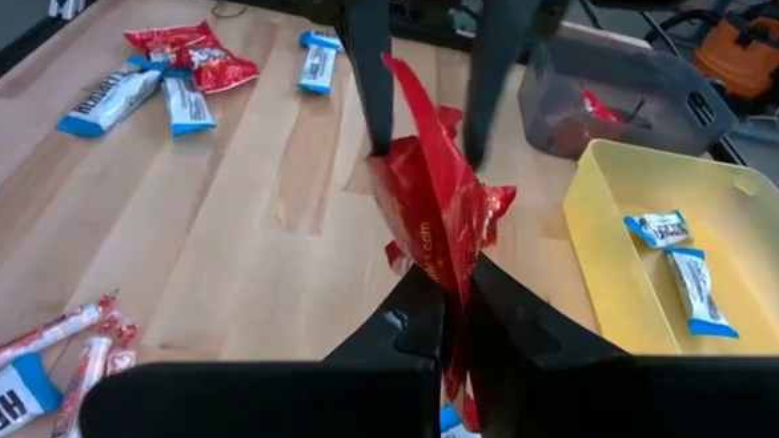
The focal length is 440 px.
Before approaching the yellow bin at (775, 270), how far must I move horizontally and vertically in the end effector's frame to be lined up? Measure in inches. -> You'd move 11.9 inches right and 5.2 inches down.
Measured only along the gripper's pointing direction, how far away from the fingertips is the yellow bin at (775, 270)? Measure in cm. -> 23.3 centimeters or so.
